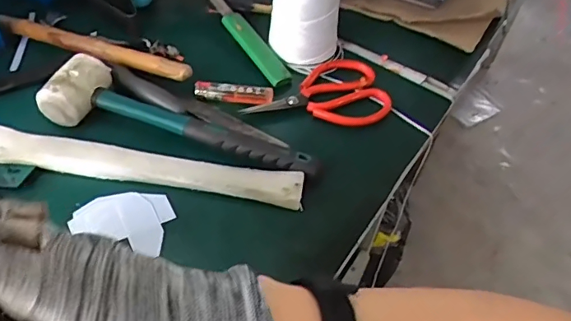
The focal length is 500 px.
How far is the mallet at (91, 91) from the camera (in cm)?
50.1
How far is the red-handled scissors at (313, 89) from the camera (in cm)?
55.6
